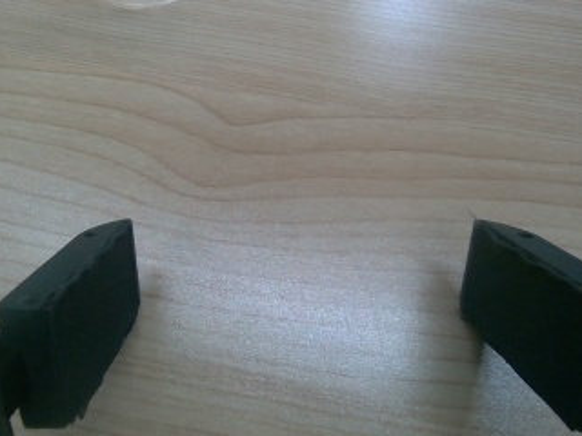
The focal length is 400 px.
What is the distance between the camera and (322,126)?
0.130 metres

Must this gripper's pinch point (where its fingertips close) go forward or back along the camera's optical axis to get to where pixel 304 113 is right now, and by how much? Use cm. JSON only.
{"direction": "forward", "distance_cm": 1.9}

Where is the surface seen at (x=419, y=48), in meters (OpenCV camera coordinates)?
(0.047, -0.063, 0.150)

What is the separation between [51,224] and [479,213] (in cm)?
12.3

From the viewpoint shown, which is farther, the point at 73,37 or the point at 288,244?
the point at 73,37

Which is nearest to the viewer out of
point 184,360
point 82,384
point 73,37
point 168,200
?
point 82,384

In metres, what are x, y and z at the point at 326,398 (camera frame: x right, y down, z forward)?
(0.008, 0.042, 0.092)

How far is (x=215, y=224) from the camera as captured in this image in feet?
0.364

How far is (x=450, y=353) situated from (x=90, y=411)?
0.282ft

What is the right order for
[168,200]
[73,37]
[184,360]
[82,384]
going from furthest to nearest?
1. [73,37]
2. [168,200]
3. [184,360]
4. [82,384]

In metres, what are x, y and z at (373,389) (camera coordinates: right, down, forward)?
(0.019, 0.040, 0.093)

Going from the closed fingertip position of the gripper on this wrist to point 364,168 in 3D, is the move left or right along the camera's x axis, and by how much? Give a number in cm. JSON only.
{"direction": "right", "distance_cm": 2.1}

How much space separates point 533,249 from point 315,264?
0.050 meters

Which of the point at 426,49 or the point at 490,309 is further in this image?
the point at 426,49

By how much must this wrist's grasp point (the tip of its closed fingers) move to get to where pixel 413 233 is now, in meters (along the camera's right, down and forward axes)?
(0.033, -0.002, 0.001)

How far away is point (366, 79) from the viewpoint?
5.54 inches

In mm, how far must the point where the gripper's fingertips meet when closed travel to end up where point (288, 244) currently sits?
4

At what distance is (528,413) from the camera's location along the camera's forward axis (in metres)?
0.094

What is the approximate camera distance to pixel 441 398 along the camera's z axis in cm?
9.4

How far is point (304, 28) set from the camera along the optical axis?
0.499ft

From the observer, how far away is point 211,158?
0.121m

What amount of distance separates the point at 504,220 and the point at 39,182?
0.138 meters

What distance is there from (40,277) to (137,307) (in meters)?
0.037

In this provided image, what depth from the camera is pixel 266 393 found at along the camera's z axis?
91 millimetres

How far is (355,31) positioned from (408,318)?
10.9 cm

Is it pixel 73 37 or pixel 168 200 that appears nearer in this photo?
pixel 168 200

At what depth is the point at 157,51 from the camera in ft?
0.467
